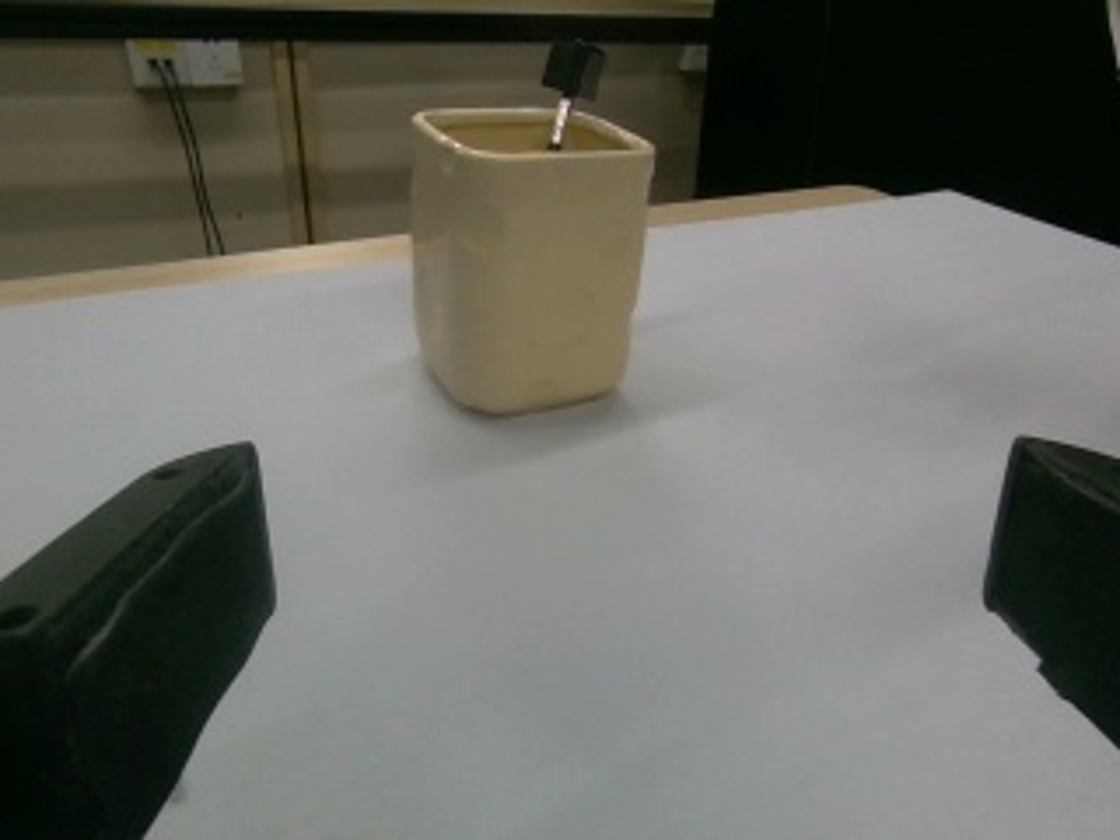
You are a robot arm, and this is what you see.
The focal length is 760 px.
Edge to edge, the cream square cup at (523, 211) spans 0.09 meters.
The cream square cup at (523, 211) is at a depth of 0.27 meters.
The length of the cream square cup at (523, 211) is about 0.13 meters.
